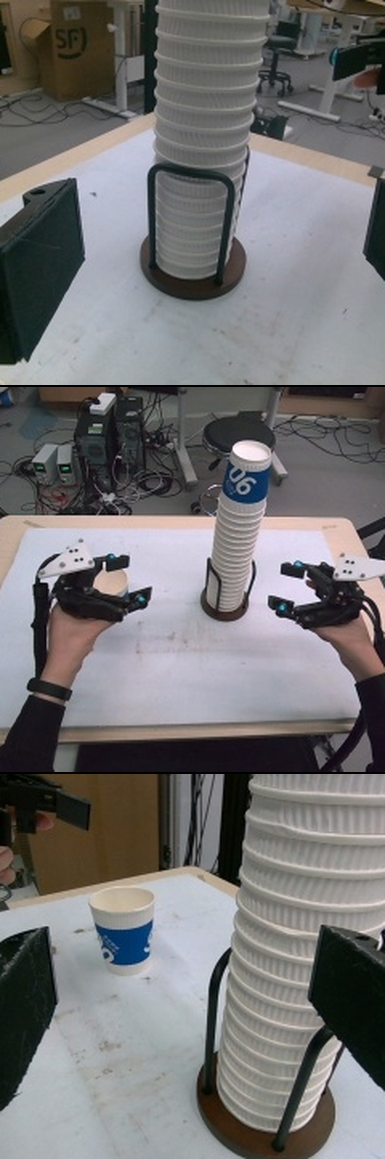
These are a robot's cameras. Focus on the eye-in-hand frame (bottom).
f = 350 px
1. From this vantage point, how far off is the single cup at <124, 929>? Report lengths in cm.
39.3 cm or so.
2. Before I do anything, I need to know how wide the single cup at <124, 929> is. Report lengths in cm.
It's about 6.4 cm across.
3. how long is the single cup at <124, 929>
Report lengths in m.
It's 0.108 m long.
